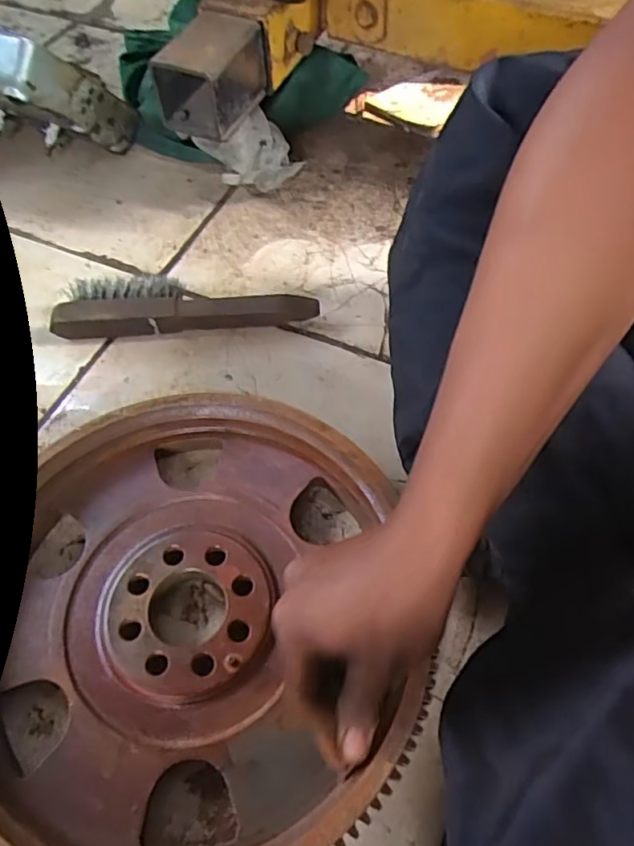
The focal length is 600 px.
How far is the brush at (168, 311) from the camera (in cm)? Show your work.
Opposite edges: (48, 324), (319, 302)
Physical size parallel to the image plane ≈ 24.7 cm
Size in pixels = √((319 - 48)² + (324 - 302)²) = 272 px
Distance = focal length × physical size / size in pixels = 600 × 24.7 / 272 = 54.5 cm
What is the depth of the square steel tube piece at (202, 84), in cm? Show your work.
Opposite edges: (206, 9), (206, 140)
Physical size parallel to the image plane ≈ 11.9 cm
Size in pixels = 140 - 9 = 131 px
Distance = focal length × physical size / size in pixels = 600 × 11.9 / 131 = 54.5 cm
